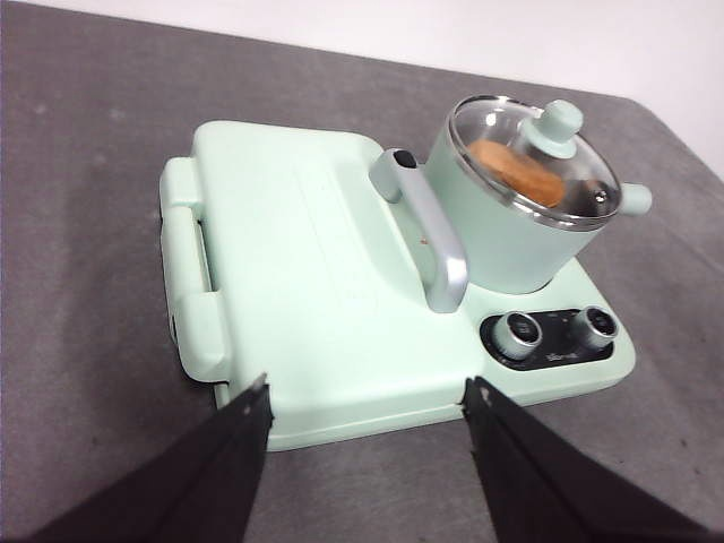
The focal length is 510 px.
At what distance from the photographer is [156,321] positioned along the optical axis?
1.233 feet

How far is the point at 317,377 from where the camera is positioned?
288 millimetres

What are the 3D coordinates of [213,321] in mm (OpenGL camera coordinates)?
(-91, -29, -299)

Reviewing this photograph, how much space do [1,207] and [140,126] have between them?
15.8 cm

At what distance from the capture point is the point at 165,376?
0.352 m

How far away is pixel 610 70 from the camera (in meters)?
0.963

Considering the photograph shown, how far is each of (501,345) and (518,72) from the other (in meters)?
0.670

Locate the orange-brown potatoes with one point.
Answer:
[515,170]

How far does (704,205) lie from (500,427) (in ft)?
2.935

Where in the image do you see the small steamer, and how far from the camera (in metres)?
(498,232), 0.391 metres

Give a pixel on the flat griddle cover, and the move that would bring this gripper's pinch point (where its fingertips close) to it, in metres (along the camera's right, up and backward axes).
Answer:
(307, 260), offset (-0.043, 0.037, -0.219)

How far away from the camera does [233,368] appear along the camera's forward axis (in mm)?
287

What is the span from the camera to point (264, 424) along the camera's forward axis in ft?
0.372

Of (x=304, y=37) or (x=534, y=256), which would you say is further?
(x=304, y=37)

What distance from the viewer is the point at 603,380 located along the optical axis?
41.1 centimetres

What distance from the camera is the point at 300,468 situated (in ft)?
1.122

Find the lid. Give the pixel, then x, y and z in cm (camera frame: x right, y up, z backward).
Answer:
[532,153], at (12.8, 9.5, -40.9)

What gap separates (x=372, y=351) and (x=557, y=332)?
0.186 m

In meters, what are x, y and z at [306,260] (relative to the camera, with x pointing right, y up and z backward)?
(-0.043, 0.008, -0.341)

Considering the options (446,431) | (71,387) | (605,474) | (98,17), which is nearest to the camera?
(605,474)

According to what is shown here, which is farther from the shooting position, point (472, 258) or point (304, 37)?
point (304, 37)
